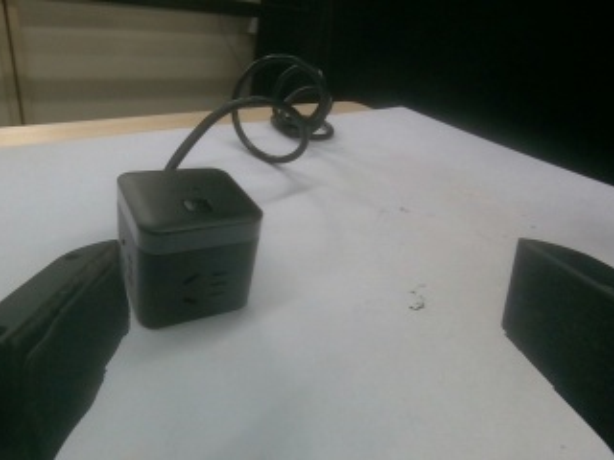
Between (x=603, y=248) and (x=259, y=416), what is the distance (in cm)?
35.7

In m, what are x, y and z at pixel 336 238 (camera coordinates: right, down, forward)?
(0.021, 0.006, 0.304)

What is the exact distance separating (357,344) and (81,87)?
56.72 inches

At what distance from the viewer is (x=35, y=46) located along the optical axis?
116.6 cm

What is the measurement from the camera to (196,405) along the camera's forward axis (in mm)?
167

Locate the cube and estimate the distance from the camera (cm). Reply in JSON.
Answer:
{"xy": [187, 242], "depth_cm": 17.7}

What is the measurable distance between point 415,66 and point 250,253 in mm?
993

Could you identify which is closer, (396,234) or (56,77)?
(396,234)

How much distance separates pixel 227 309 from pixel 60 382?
0.15m

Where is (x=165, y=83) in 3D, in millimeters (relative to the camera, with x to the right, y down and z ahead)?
(-531, -552, 1518)

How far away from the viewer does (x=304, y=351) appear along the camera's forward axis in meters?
0.21

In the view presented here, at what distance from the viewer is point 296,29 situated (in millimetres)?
1417

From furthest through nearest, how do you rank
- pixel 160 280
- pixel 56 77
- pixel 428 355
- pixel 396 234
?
pixel 56 77, pixel 396 234, pixel 428 355, pixel 160 280

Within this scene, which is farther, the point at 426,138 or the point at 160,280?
the point at 426,138

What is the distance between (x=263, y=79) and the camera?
60.09 inches

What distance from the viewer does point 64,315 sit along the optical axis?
0.198 feet

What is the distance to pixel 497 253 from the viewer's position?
1.100 feet

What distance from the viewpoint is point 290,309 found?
0.755 ft
